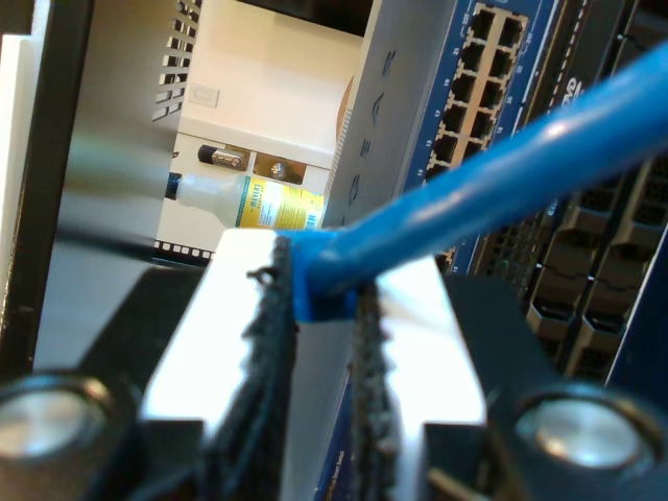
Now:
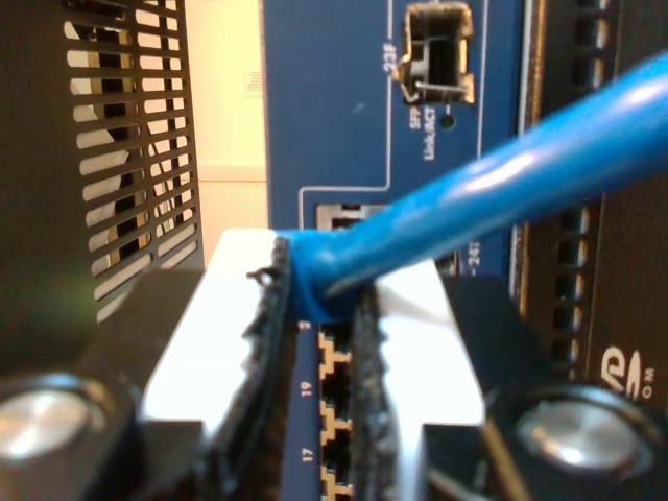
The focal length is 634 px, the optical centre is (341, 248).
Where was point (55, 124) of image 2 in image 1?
out of view
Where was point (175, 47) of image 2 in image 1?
out of view
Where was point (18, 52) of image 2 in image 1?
out of view
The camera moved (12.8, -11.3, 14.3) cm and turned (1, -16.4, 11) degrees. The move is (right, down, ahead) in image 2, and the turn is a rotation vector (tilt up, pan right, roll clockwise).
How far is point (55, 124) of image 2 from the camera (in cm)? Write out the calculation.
In image 1: out of view, so can't triangulate
Depth ≈ 33.0 cm
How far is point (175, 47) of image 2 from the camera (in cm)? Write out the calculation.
In image 1: out of view, so can't triangulate
Depth ≈ 49.4 cm
